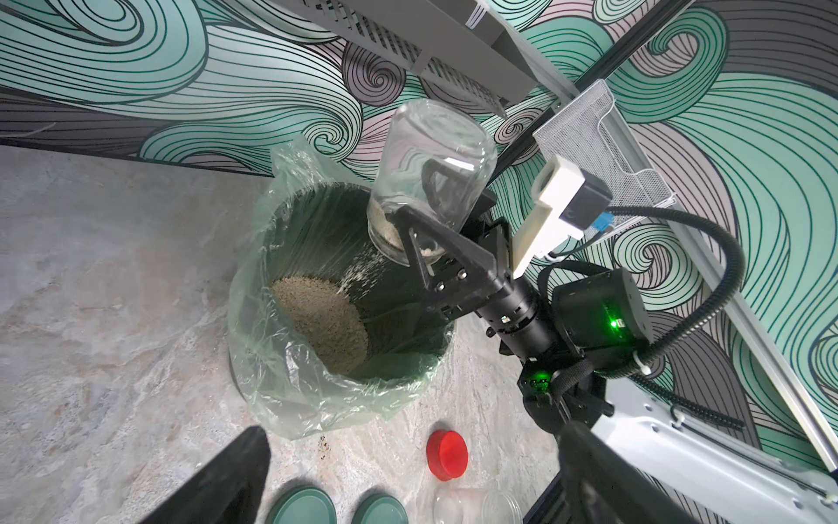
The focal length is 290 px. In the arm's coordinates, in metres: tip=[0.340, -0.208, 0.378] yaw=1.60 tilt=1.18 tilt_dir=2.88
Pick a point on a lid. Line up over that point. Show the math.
Lid: pixel (303, 506)
Going straight down, the gripper lands at: (238, 476)
Gap right in the picture ~ 0.081 m
Gap up in the picture ~ -0.028 m
Picture right, in the arm's axes = (cos(yaw), sin(yaw)) = (cos(1.60), sin(1.60)) = (-0.029, 1.000)
Picture up, in the arm's axes = (-sin(yaw), cos(yaw)) = (-1.000, -0.029)
Move = gap right * picture right + gap up * picture up = 0.081 * (-0.029, 1.000) + (-0.028) * (-1.000, -0.029) = (0.026, 0.082) m
Target = tip + move = (0.340, -0.208) + (0.026, 0.082) = (0.366, -0.126) m
Length of the move = sqrt(0.026**2 + 0.082**2) = 0.086 m
Already lined up (within 0.02 m)? 0.086 >= 0.02, so no
